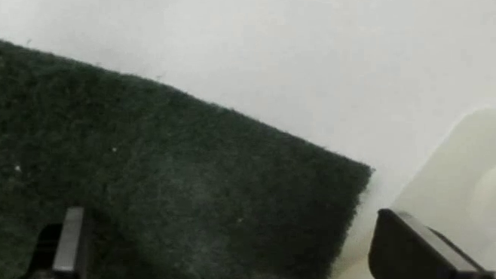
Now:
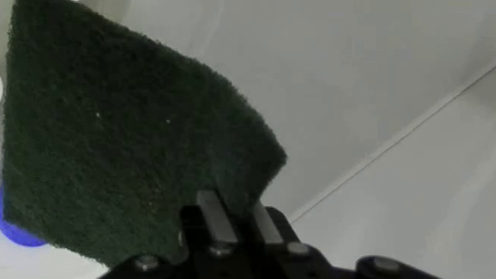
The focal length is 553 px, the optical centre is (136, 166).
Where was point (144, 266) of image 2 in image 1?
on the gripper
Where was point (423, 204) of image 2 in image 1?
out of view
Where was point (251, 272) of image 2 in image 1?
on the gripper
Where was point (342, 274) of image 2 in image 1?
on the gripper
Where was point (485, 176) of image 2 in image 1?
out of view
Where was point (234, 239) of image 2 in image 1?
on the gripper
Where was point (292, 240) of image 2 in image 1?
on the gripper
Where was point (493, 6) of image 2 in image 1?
out of view
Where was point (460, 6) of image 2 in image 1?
out of view
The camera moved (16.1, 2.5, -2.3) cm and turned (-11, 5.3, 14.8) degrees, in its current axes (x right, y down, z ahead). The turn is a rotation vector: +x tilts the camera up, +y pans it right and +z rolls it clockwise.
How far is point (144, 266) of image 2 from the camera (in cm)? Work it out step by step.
Same point in image 1: it moves with the camera, so can't triangulate
Depth ≈ 12.0 cm
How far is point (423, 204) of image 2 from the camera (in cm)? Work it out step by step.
Same point in image 1: out of view, so can't triangulate
Depth ≈ 42.7 cm
